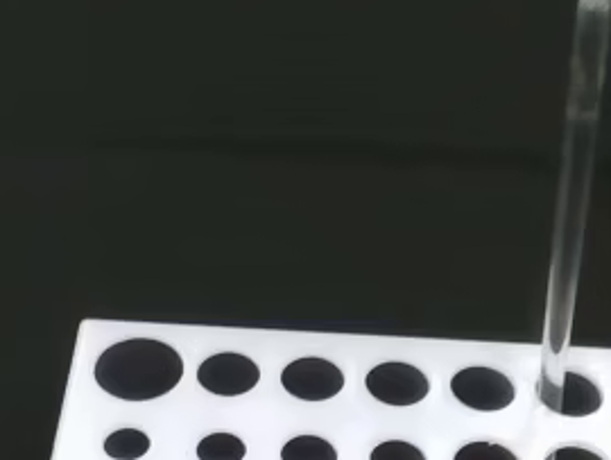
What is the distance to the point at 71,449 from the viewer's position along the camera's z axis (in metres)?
0.44

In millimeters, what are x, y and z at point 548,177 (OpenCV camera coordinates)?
(118, -25, 679)

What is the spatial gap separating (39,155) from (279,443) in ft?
0.95

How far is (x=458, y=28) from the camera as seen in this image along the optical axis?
30.28 inches

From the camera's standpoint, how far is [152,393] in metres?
0.47

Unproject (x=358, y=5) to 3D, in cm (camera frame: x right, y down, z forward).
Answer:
(3.0, -12.6, 78.2)

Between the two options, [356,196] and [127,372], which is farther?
[356,196]

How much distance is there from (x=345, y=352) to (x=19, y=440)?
156 mm

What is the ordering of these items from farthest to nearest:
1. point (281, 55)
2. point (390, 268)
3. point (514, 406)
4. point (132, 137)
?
point (281, 55), point (132, 137), point (390, 268), point (514, 406)

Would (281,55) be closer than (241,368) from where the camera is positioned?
No

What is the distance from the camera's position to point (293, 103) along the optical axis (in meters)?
0.72

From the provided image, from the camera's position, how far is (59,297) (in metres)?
0.61

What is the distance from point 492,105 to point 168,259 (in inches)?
7.80

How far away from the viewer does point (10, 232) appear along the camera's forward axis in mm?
638

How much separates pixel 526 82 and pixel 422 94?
0.06 m

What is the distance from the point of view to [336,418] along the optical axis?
1.478 feet

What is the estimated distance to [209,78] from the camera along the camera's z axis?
0.73m

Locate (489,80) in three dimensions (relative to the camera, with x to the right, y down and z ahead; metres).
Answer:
(0.097, -0.079, 0.736)

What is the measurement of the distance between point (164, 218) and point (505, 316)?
0.542 feet

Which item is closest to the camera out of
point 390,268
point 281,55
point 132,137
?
point 390,268

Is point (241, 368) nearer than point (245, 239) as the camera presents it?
Yes

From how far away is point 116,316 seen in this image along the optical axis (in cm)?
60.2

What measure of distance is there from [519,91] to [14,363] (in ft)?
1.01
